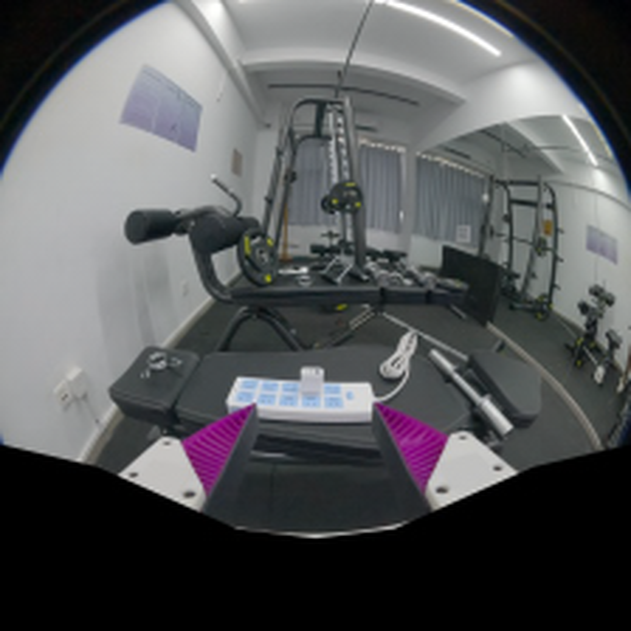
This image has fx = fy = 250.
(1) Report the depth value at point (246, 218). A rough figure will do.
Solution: Estimated at 115 cm.
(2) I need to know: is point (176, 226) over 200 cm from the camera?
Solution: No
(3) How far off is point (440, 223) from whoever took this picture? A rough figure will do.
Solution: About 452 cm from the camera.
